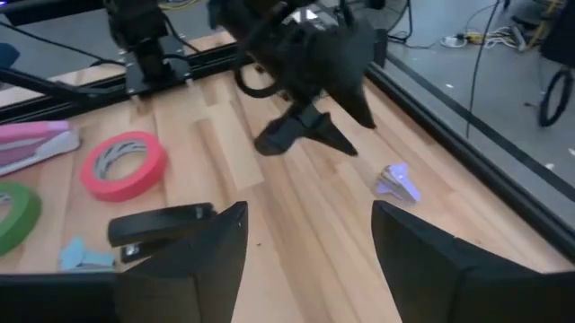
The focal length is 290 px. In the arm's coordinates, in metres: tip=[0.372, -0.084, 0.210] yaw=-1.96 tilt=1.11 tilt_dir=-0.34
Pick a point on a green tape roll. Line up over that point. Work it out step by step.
Green tape roll: pixel (16, 225)
Spot straight below the gripper: below the picture
Offset right in the picture ≈ -0.378 m
Offset up in the picture ≈ 0.134 m
Picture right, in the arm's axes = (cos(yaw), sin(yaw)) = (cos(-1.96), sin(-1.96)) = (-0.379, -0.925)
Picture up, in the arm's axes = (-sin(yaw), cos(yaw)) = (0.925, -0.379)
Move = offset right · picture right + offset up · picture up = -0.378 · (-0.379, -0.925) + 0.134 · (0.925, -0.379) = (0.267, 0.299) m
Goal = tip + move = (0.372, -0.084) + (0.267, 0.299) = (0.639, 0.215) m
Length of the move = √(0.267² + 0.299²) = 0.401 m
Lined up before moving (within 0.02 m)? 0.401 ≥ 0.02, so no
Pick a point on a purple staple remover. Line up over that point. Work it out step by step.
Purple staple remover: pixel (393, 183)
Spot straight below the gripper: below the picture
Offset right in the picture ≈ 0.105 m
Offset up in the picture ≈ 0.168 m
Picture right, in the arm's axes = (cos(yaw), sin(yaw)) = (cos(-1.96), sin(-1.96)) = (-0.379, -0.925)
Picture up, in the arm's axes = (-sin(yaw), cos(yaw)) = (0.925, -0.379)
Move = offset right · picture right + offset up · picture up = 0.105 · (-0.379, -0.925) + 0.168 · (0.925, -0.379) = (0.116, -0.161) m
Goal = tip + move = (0.372, -0.084) + (0.116, -0.161) = (0.488, -0.245) m
Length of the move = √(0.116² + (-0.161)²) = 0.198 m
Lined up before moving (within 0.02 m)? 0.198 ≥ 0.02, so no
